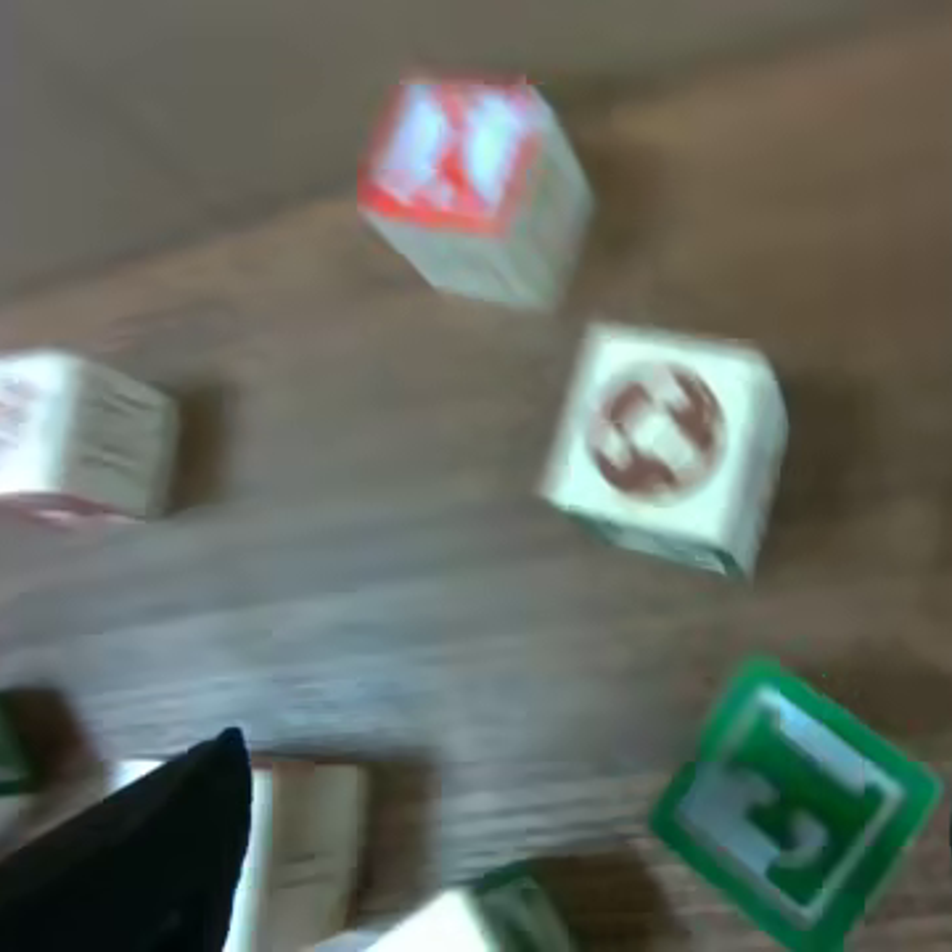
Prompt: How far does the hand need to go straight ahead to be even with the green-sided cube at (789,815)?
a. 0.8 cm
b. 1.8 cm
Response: b.

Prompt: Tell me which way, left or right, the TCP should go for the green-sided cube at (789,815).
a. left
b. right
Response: b.

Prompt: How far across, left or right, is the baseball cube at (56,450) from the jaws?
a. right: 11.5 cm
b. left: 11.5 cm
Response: b.

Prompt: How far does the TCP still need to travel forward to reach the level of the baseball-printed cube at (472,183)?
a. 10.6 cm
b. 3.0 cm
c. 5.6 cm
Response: a.

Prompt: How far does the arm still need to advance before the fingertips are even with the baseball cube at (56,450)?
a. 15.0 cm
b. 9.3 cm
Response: b.

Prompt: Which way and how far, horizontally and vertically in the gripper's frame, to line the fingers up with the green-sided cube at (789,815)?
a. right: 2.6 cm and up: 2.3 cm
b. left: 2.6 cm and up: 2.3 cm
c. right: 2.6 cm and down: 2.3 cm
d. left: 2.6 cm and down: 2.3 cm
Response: c.

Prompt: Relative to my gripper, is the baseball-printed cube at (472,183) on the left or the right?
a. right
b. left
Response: b.

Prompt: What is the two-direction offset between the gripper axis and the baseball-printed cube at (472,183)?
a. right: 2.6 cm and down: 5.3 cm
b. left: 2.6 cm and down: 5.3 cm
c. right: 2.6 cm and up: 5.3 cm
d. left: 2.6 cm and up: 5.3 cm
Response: d.

